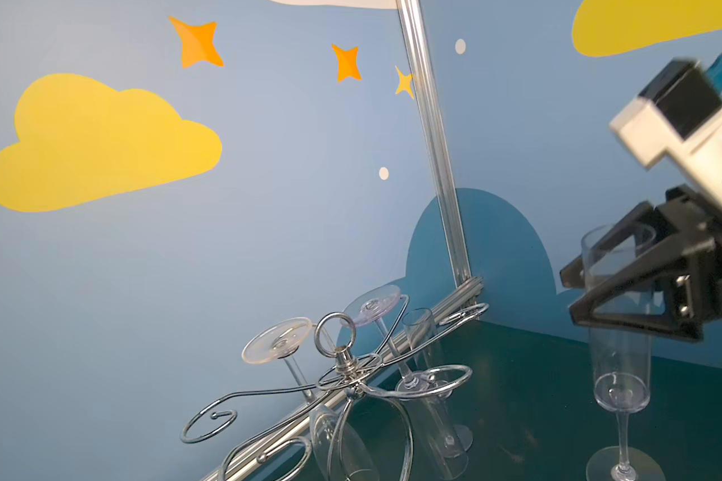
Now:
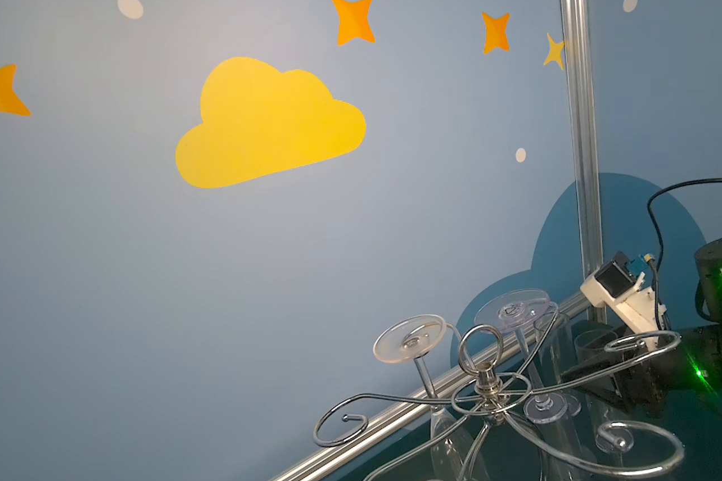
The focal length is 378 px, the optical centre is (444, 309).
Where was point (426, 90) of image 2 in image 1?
[283, 112]
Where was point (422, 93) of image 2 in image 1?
[279, 115]
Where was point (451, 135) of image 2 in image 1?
[314, 155]
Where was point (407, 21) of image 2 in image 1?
[257, 47]
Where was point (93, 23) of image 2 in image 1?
out of view
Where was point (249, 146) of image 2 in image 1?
[83, 166]
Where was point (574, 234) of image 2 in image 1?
[441, 241]
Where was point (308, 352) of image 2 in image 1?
[176, 379]
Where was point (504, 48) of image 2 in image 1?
[357, 77]
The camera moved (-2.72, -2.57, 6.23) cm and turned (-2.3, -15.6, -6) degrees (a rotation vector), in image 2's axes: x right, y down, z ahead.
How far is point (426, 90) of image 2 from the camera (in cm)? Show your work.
In image 1: (283, 112)
Lens distortion: small, but non-square pixels can throw off triangulation
Estimated depth ~ 60.2 cm
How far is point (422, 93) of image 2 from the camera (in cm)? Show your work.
In image 1: (279, 115)
Lens distortion: small, but non-square pixels can throw off triangulation
Estimated depth ~ 60.0 cm
